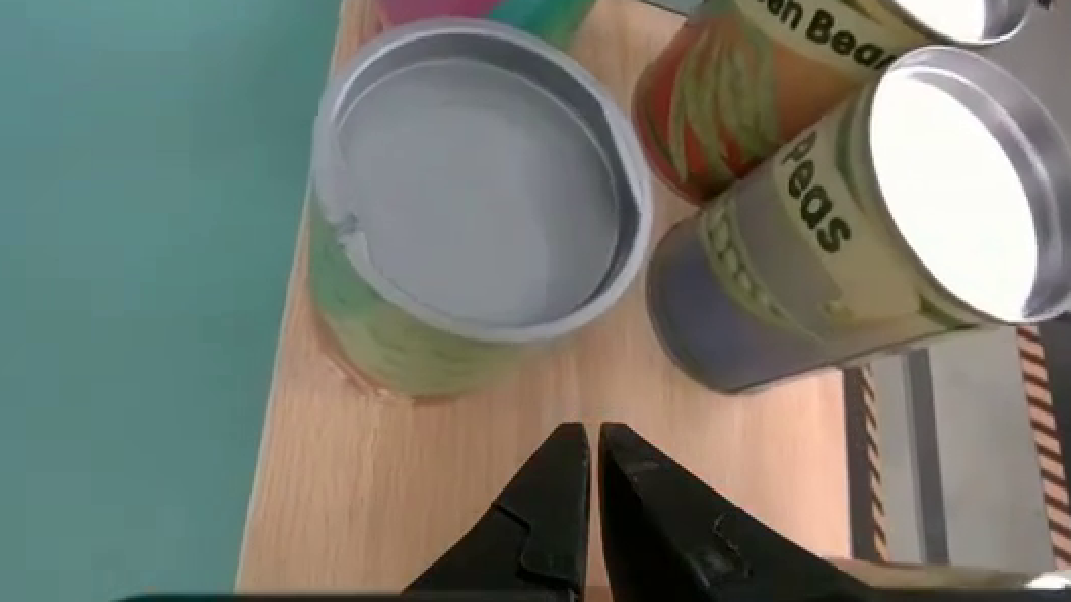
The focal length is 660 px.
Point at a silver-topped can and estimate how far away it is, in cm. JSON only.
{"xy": [895, 238], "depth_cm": 13.9}
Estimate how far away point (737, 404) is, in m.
0.230
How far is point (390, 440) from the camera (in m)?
0.188
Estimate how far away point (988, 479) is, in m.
1.585
